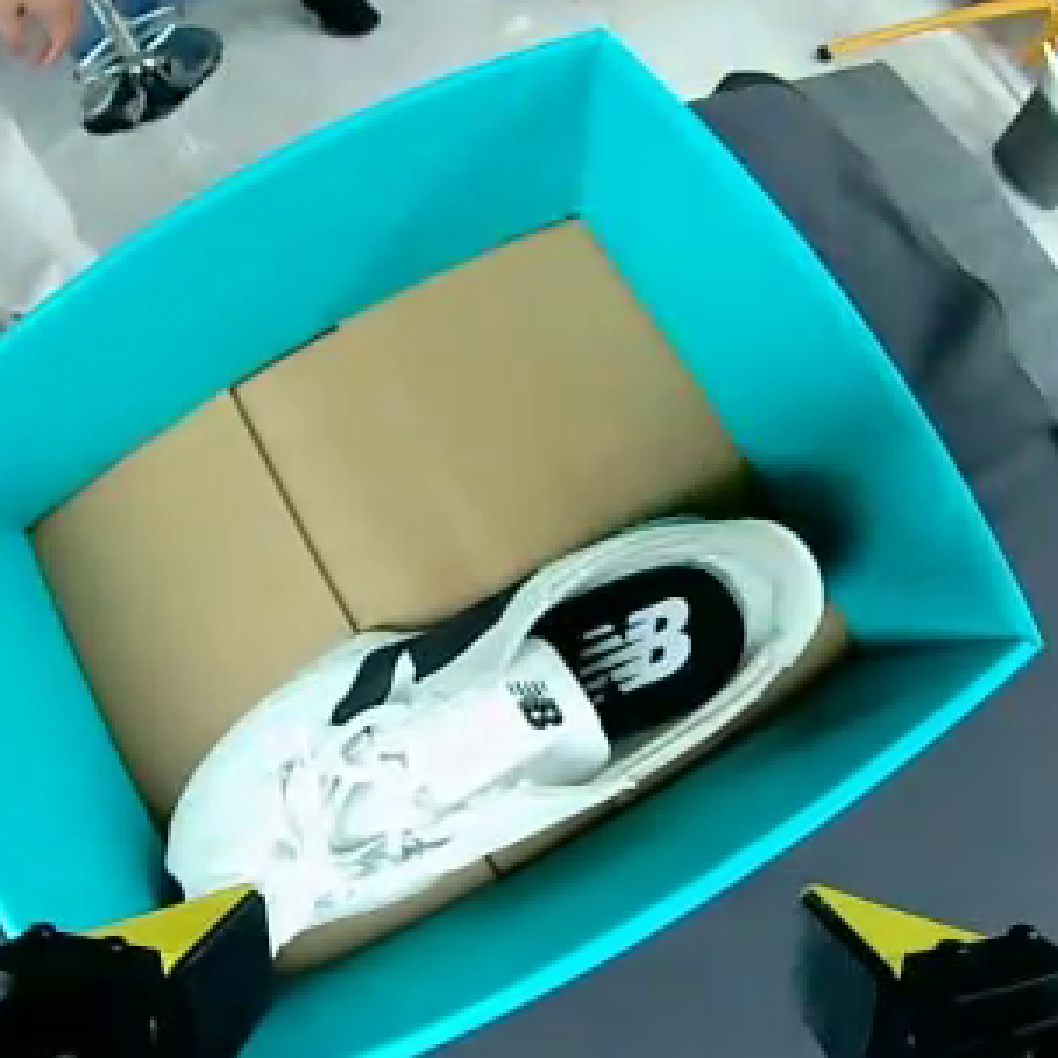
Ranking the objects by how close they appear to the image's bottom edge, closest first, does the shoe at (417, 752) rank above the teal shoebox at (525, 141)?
Yes.
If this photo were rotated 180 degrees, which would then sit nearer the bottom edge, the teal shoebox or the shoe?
The teal shoebox.
